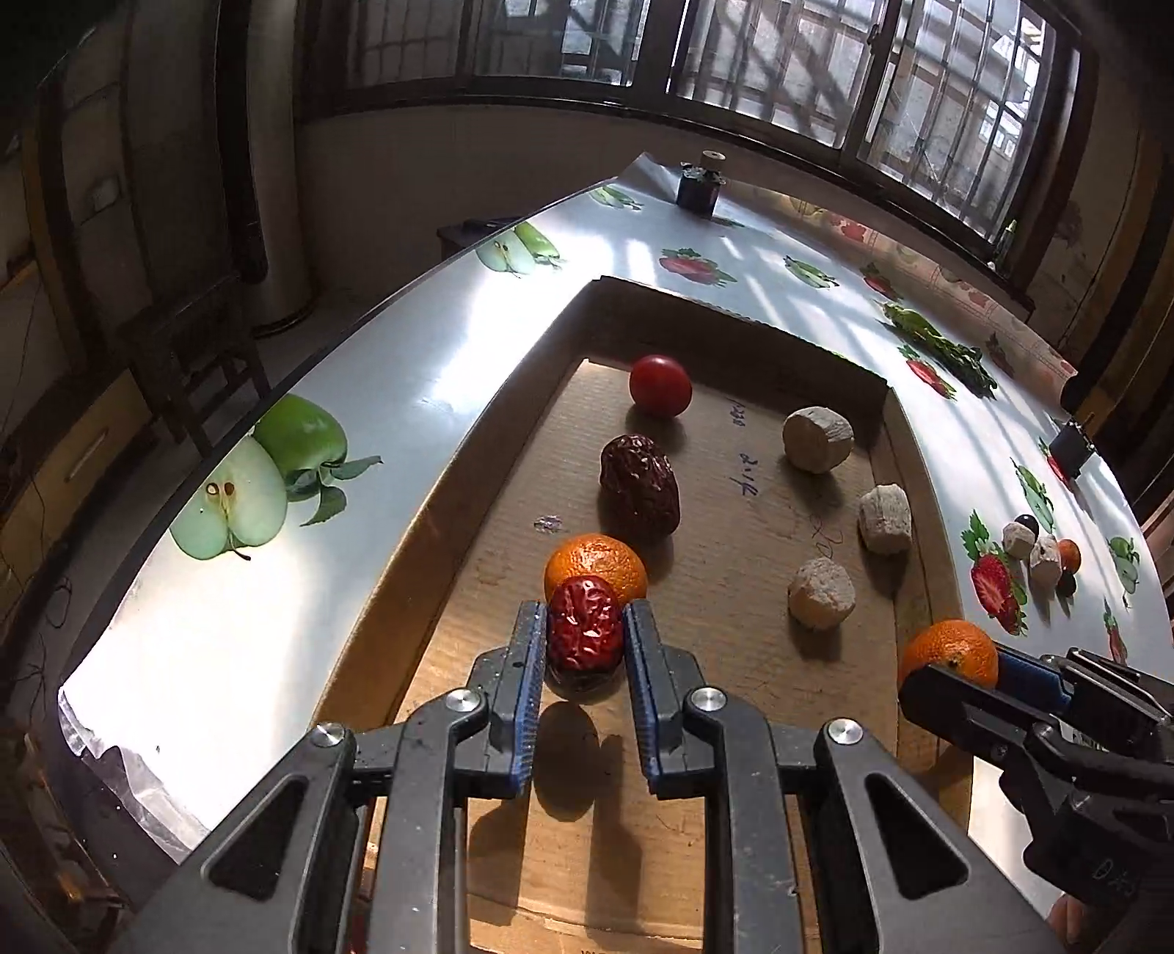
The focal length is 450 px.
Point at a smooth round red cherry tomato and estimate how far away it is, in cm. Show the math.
Location: (660, 386)
Edge pixels: (629, 387), (692, 387)
Size in pixels = 692 − 629 = 63 px
Physical size ≈ 3.1 cm
Distance = focal length × physical size / size in pixels = 450 × 3.1 / 63 = 22.1 cm
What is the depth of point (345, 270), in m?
1.513
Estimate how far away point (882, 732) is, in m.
0.137
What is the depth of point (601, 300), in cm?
25.5
